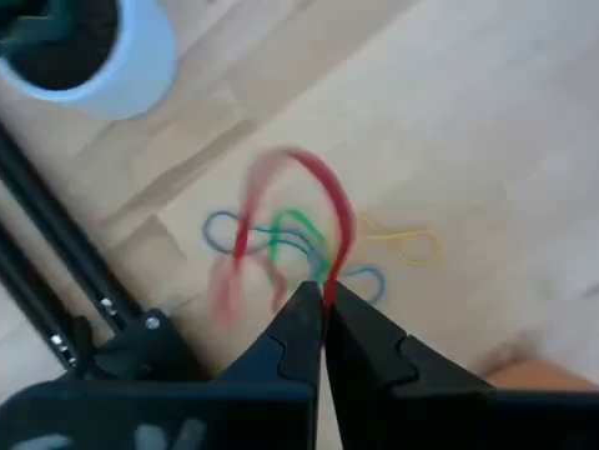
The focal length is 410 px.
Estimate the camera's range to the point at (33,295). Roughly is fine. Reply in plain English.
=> Looking through the camera, the point at (33,295) is about 30 cm away.
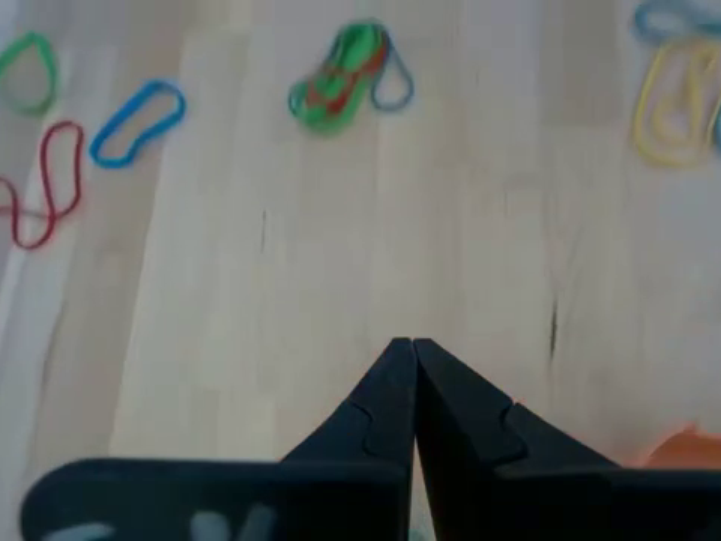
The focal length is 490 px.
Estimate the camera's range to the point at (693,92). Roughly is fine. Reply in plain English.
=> Looking through the camera, the point at (693,92) is about 28 cm away.
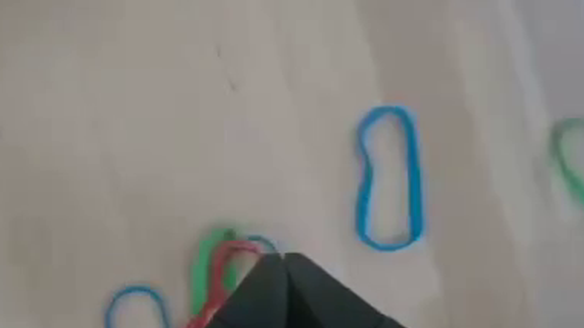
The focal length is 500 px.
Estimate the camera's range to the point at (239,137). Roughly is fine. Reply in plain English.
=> Looking through the camera, the point at (239,137) is about 23 cm away.
